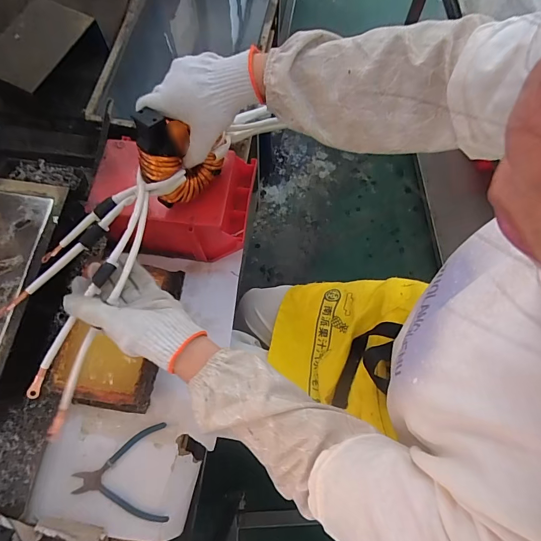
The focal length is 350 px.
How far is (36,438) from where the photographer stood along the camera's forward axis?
496mm

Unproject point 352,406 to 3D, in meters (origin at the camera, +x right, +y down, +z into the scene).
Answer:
(0.118, 0.197, 0.499)

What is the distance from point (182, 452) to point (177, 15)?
91.1 centimetres

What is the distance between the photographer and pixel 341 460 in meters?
0.281

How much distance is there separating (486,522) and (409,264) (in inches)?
54.13

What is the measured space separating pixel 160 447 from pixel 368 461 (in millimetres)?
356

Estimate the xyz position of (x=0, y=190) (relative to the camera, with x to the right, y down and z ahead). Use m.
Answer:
(-0.436, -0.128, 0.563)

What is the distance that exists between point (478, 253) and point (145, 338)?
0.312 m

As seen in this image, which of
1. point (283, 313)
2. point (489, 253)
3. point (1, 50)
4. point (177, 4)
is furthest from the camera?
point (177, 4)

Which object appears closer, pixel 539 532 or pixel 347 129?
pixel 539 532

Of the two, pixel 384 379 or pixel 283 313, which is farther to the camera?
pixel 283 313

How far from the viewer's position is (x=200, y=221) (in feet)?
1.663

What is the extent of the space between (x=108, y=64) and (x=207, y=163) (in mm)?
389

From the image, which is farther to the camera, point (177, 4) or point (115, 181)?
point (177, 4)

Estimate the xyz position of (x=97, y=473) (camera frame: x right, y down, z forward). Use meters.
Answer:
(-0.251, 0.295, 0.480)

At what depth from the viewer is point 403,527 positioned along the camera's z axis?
203 mm

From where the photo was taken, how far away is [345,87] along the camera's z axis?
380mm

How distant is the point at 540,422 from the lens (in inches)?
6.77

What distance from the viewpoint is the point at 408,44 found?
0.359 metres

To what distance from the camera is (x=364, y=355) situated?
540 millimetres

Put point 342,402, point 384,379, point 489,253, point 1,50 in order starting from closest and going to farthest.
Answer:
point 489,253
point 384,379
point 342,402
point 1,50

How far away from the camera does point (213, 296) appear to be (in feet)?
1.922

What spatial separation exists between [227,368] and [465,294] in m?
0.225
